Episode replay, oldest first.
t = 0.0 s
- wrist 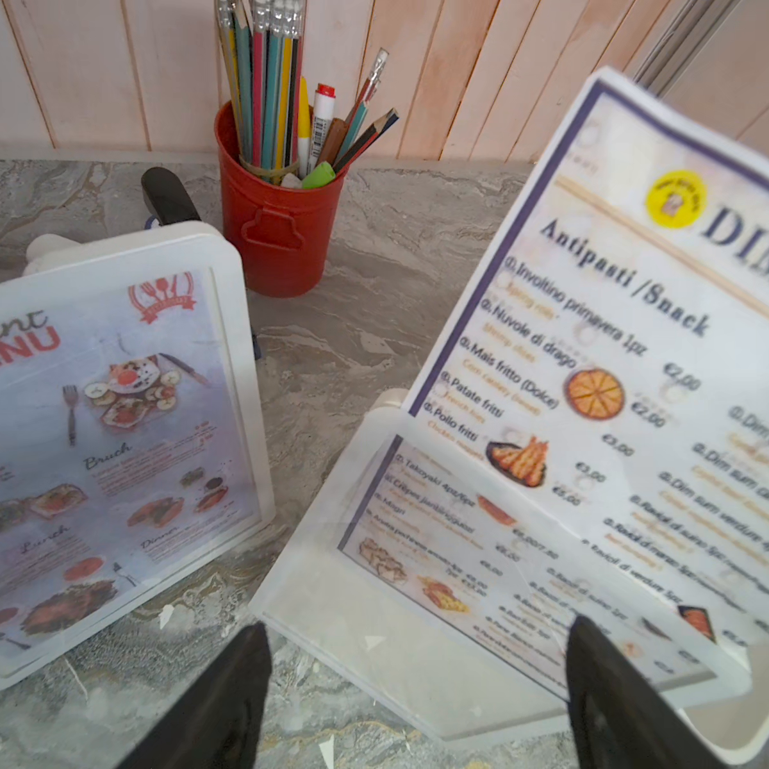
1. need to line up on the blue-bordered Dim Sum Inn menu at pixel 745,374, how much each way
8.4 cm to the right, 4.2 cm up.
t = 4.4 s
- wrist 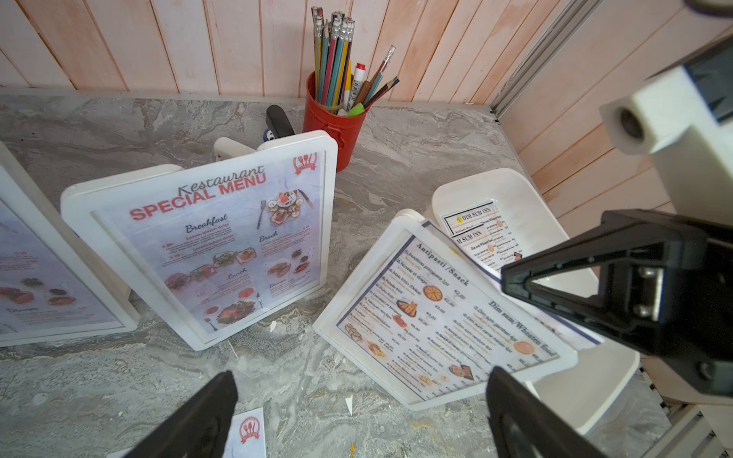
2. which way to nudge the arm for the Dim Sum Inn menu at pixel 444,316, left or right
Right.
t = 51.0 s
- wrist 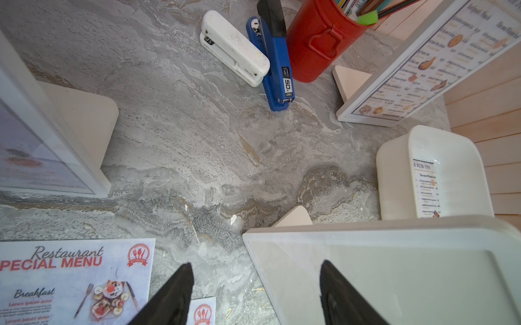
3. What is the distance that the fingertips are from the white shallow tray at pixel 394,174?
31.6 cm.
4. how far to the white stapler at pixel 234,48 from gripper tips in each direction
2.9 cm to the left, 11.0 cm up, 22.0 cm forward.
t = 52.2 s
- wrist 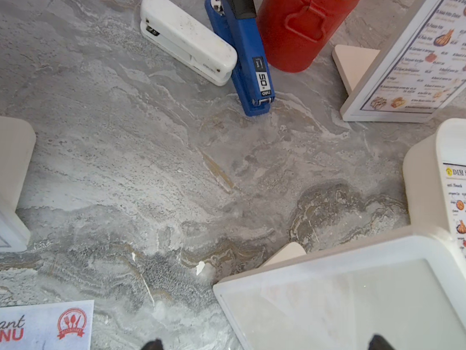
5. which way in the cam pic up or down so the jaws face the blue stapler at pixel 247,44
Up.
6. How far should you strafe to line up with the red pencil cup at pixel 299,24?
3.5 cm to the right.
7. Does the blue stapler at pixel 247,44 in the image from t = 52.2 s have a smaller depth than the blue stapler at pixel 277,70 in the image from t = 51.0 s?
Nope.
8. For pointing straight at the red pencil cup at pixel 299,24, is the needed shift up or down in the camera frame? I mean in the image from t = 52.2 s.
Up.
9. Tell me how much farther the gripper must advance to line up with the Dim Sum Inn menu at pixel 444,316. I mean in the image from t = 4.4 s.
10.0 cm.
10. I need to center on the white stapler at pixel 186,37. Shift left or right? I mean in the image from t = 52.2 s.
Left.
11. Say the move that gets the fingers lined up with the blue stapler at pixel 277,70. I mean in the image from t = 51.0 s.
3.1 cm to the right, 8.5 cm up.
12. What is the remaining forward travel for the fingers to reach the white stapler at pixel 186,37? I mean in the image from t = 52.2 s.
25.6 cm.
